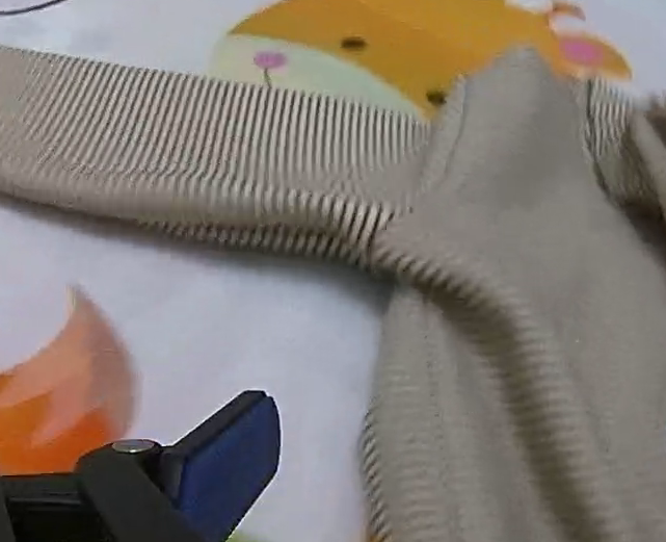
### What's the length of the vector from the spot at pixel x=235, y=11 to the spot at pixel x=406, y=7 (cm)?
about 11 centimetres

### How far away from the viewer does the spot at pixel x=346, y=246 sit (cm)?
about 27 centimetres

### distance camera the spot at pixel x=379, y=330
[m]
about 0.26 metres

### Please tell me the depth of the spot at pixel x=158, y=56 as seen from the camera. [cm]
about 37 centimetres

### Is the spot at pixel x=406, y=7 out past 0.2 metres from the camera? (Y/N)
Y

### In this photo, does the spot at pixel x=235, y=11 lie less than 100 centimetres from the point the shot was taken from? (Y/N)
Y

